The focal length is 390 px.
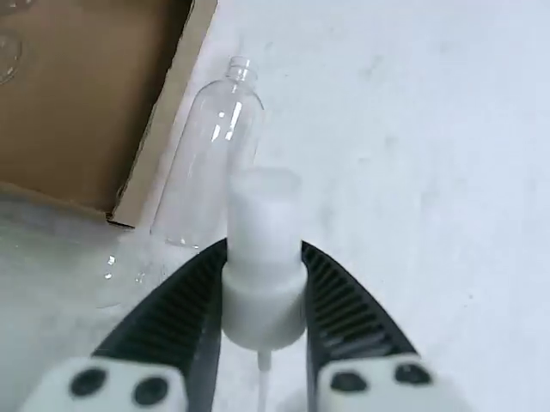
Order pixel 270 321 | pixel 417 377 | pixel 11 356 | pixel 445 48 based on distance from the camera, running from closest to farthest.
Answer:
1. pixel 417 377
2. pixel 270 321
3. pixel 11 356
4. pixel 445 48

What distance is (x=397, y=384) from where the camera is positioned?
75 mm

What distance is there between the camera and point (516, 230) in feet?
0.879

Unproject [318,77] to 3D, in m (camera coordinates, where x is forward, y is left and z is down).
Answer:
(0.278, -0.025, -0.092)

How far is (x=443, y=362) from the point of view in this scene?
0.241 m

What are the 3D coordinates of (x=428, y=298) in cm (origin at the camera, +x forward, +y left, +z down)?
(24.6, -9.2, 5.8)

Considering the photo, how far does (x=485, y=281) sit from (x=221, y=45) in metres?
0.239

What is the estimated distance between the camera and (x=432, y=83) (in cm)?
28.8

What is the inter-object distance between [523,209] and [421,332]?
118 mm

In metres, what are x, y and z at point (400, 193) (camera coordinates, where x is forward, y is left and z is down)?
(0.266, -0.081, -0.009)

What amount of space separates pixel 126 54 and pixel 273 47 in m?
0.100

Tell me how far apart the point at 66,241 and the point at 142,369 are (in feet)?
0.614

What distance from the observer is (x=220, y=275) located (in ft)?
0.389

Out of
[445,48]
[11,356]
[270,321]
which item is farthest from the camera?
[445,48]

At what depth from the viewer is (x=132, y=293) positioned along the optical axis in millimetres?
232

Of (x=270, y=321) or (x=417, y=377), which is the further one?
(x=270, y=321)

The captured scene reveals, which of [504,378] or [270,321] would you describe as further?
[504,378]

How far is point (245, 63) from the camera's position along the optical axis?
272 mm

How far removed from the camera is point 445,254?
25.6cm

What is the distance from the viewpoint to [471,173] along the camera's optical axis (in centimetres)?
27.6

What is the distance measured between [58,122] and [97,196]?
0.055 m

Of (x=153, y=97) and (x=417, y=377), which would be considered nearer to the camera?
(x=417, y=377)

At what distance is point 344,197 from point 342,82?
0.280ft
